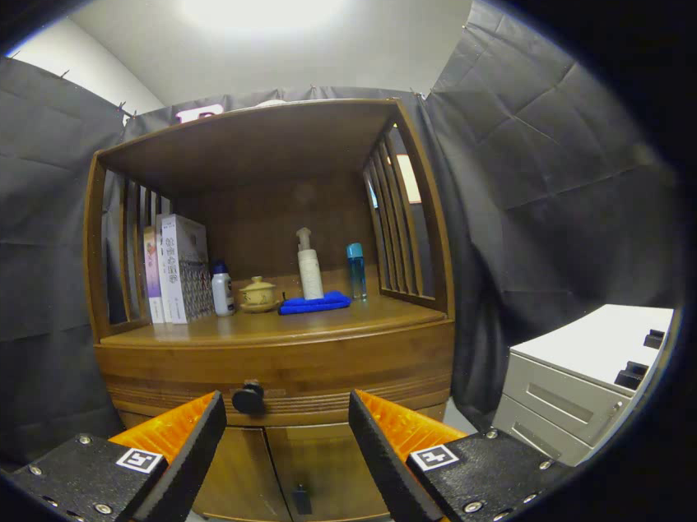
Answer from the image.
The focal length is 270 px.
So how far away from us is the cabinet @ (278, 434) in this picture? 0.286 m
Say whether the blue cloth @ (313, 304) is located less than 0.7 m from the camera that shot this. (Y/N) Y
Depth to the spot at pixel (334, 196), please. 0.716 m
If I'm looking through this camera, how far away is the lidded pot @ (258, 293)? 0.528 m
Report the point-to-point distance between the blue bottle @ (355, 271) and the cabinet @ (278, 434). 0.403 m
